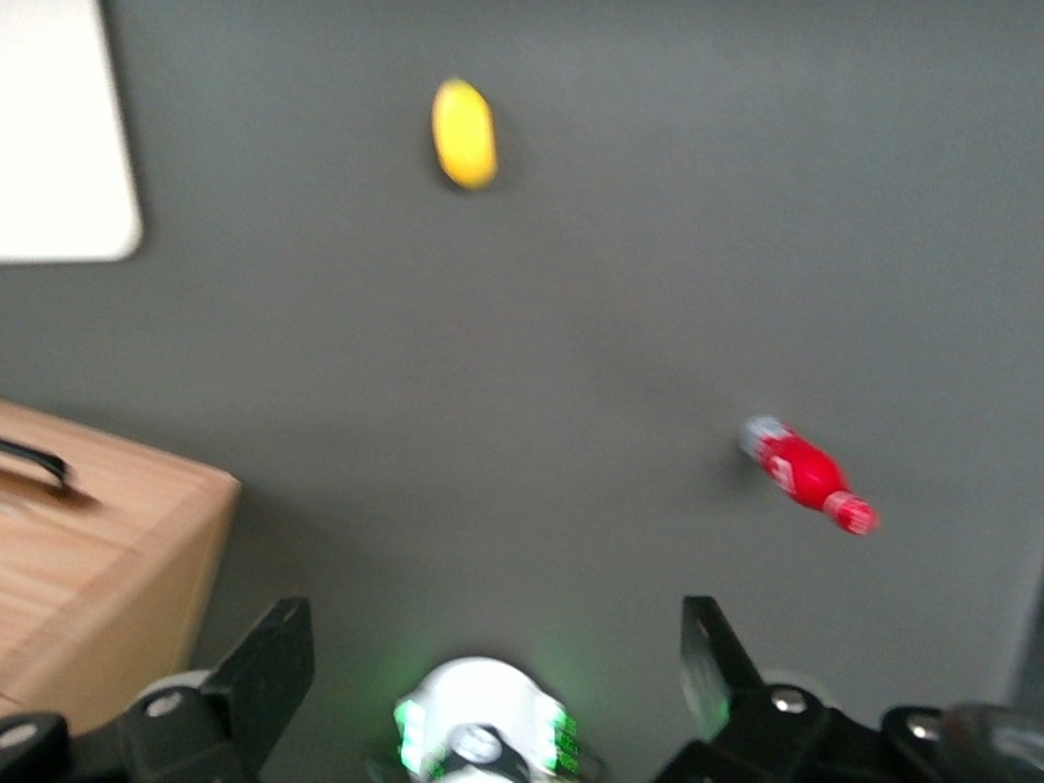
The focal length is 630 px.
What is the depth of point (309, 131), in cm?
56.1
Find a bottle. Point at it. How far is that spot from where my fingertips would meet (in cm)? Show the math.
Where the fingertips would meet: pixel (489, 608), depth ≈ 15.5 cm
Bottle: pixel (805, 473), depth ≈ 54.0 cm
Ahead = object depth - fingertip depth = 54.0 - 15.5 = 38.5 cm
Right of the fingertips ≈ 24.7 cm
Down from the fingertips ≈ 1.7 cm
Total distance = √(ahead² + right² + down²) = √(38.5² + 24.7² + 1.7²) = 45.8 cm
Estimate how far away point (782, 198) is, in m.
0.604
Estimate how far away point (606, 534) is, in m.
0.689
